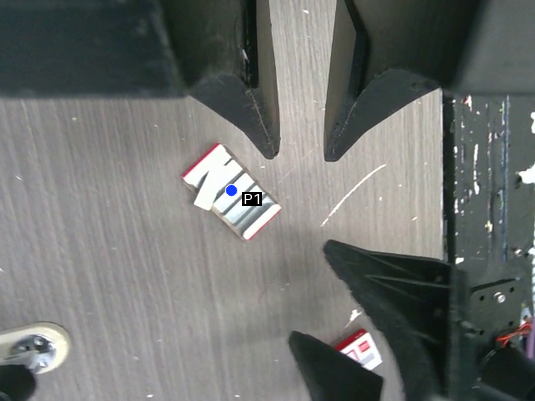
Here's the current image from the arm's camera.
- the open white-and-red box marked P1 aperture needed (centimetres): 4.1
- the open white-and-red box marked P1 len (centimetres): 7.2
